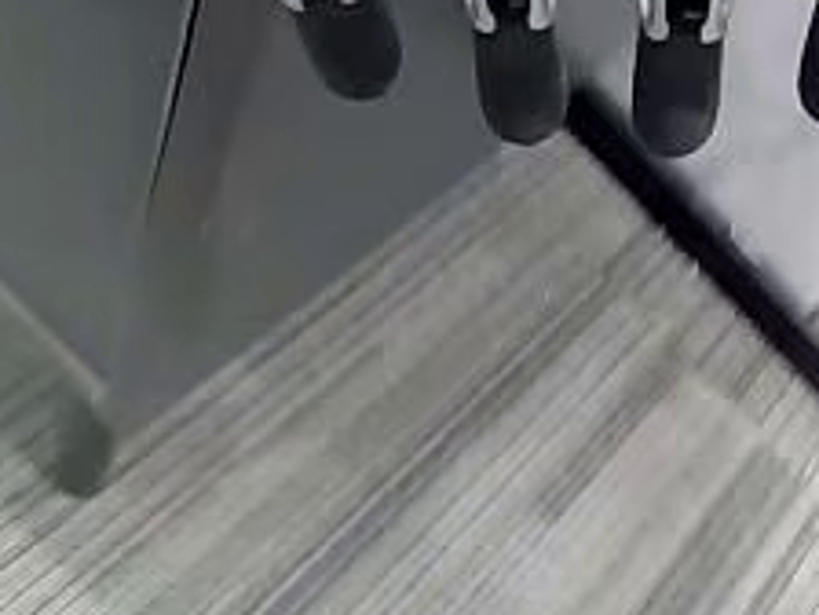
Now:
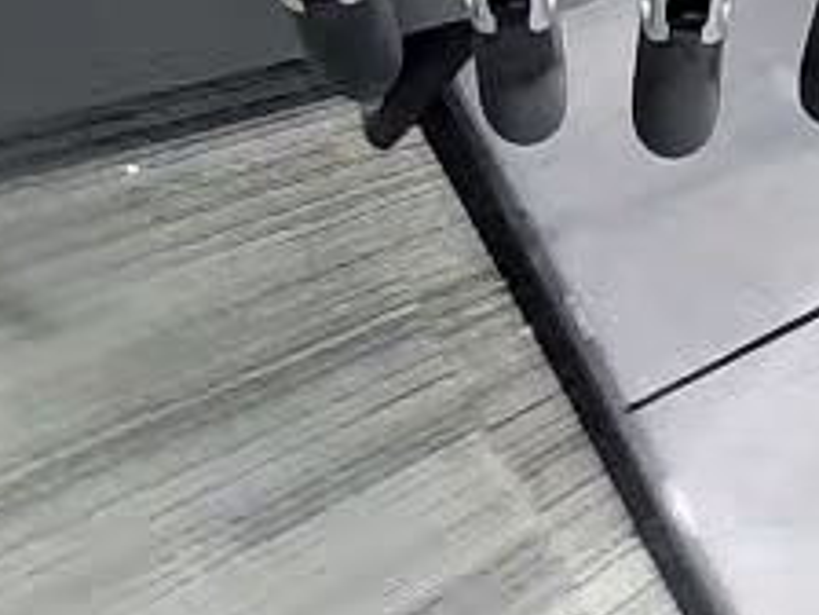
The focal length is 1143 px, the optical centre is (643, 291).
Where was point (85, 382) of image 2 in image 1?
[382, 420]
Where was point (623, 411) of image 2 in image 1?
[806, 318]
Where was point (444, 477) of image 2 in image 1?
[675, 418]
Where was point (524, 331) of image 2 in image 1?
[694, 270]
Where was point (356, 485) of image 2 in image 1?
[614, 445]
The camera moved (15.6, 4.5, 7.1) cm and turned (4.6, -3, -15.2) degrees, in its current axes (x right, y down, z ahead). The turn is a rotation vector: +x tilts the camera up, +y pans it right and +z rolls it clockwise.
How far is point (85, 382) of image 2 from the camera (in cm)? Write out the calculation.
Match in image 1: (382, 420)
Lens distortion: small
Corrected for the turn = (382, 420) rotated by (-4.6, 3, 15.2) degrees = (405, 446)
Parallax in x = 405 - 85 = 320 px
Pixels from centre = 405 - 643 = -238 px
Depth = (focal length · move right - pixels from centre · move ahead) / parallax = (1143 · 15.6 - (-238) · 7.1) / 320 = (17830.8 - (-1689.8)) / 320 = 19520.6 / 320 = 61.0 cm
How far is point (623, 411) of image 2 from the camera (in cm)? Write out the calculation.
Match in image 1: (806, 318)
Lens distortion: small
Corrected for the turn = (806, 318) rotated by (-4.6, 3, 15.2) degrees = (843, 460)
Parallax in x = 843 - 623 = 220 px
Pixels from centre = 843 - 643 = 200 px
Depth = (focal length · move right - pixels from centre · move ahead) / parallax = (1143 · 15.6 - 200 · 7.1) / 220 = (17830.8 - 1420) / 220 = 16410.8 / 220 = 74.6 cm
